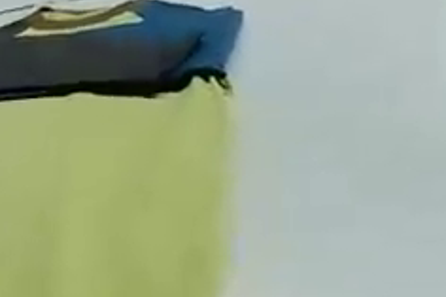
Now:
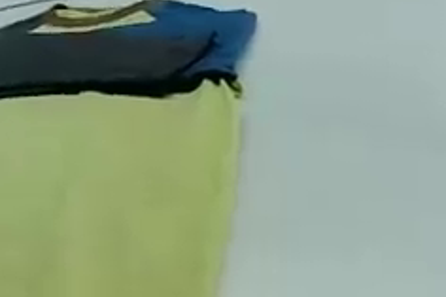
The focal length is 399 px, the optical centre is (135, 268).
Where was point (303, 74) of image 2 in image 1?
[288, 80]
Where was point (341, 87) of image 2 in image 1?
[328, 93]
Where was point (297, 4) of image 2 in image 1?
[285, 4]
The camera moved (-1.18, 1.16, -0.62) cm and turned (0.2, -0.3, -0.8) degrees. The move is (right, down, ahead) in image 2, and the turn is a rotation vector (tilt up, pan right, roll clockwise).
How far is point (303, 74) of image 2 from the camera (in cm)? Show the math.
In image 1: (288, 80)
Lens distortion: too large to triangulate
Estimated depth: about 23.8 cm
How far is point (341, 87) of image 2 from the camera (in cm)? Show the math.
In image 1: (328, 93)
Lens distortion: too large to triangulate
Estimated depth: about 22.4 cm
